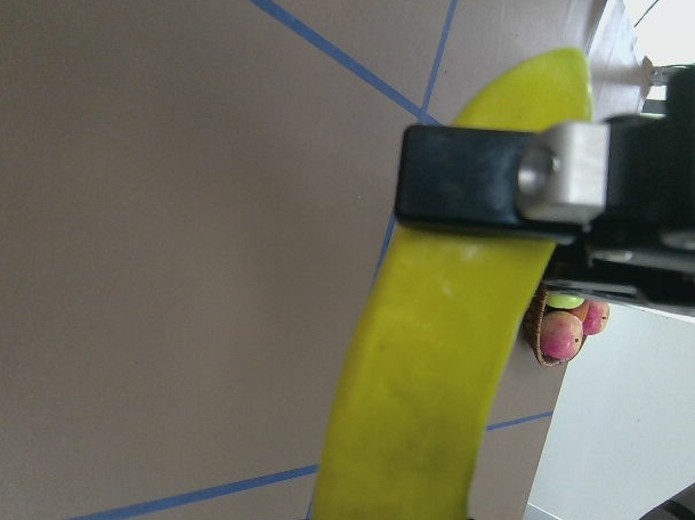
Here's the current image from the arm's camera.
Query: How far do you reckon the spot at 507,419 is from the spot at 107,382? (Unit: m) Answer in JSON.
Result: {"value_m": 0.80}
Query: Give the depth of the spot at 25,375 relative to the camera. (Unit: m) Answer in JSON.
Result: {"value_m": 0.32}
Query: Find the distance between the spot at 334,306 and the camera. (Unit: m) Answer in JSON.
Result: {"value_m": 0.53}
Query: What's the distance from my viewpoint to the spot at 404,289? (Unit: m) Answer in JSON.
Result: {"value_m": 0.13}
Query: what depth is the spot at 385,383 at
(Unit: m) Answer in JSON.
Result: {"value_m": 0.13}
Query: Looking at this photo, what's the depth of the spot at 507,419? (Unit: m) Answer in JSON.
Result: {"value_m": 0.98}
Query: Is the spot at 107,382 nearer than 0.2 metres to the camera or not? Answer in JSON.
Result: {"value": false}
